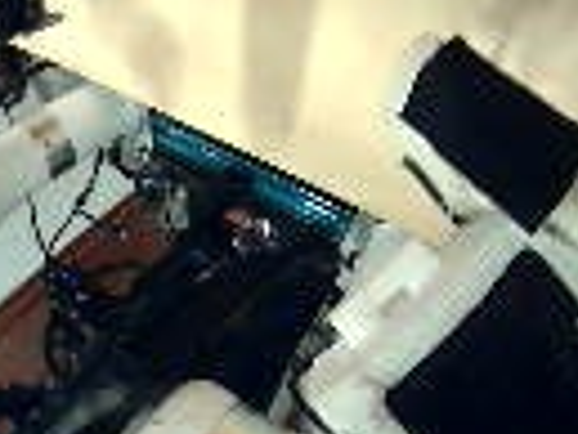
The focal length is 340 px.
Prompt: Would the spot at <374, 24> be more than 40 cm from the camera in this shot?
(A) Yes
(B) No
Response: B

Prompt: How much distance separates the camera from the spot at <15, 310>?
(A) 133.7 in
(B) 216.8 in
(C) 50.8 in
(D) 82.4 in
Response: C

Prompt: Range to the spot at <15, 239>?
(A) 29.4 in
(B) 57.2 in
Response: B

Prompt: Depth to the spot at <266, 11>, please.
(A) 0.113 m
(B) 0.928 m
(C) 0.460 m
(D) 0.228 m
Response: D

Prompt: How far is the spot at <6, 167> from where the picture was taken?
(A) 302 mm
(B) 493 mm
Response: A

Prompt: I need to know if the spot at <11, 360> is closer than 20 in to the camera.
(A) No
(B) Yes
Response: A

